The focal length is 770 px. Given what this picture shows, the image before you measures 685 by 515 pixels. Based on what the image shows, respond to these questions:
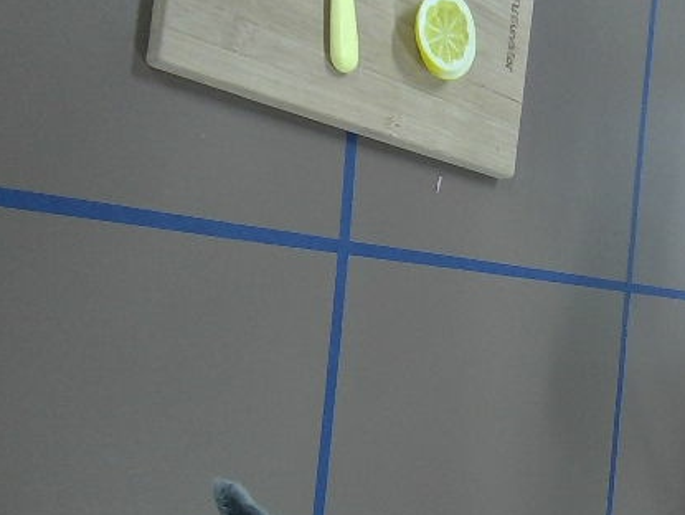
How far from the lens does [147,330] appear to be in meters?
0.456

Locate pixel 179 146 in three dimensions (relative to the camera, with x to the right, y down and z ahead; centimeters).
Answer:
(-9.8, -6.7, 46.9)

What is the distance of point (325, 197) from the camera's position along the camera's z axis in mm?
541

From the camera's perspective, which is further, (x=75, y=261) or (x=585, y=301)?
(x=585, y=301)

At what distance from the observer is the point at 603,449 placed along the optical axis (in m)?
0.774

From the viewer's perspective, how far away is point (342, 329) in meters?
0.551

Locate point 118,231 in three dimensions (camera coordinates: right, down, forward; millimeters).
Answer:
(-128, -14, 445)

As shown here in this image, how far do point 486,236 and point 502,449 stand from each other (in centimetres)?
19.0

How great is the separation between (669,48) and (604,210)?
21.8 cm

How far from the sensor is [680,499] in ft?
2.896

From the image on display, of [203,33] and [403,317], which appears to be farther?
[403,317]

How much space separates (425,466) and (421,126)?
267mm

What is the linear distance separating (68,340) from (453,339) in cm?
31.5

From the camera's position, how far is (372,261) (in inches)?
22.42

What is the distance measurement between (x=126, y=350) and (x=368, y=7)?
0.285 m

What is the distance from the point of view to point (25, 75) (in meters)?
0.413

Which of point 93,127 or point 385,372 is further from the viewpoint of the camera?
point 385,372

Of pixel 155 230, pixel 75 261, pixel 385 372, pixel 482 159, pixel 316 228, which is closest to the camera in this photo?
pixel 75 261

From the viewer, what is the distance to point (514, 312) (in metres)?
0.678

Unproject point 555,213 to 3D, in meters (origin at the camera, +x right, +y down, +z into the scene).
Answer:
(0.198, -0.041, 0.714)

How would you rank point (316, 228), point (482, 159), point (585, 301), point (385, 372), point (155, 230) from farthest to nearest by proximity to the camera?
point (585, 301), point (482, 159), point (385, 372), point (316, 228), point (155, 230)

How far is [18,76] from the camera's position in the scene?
41.1 cm
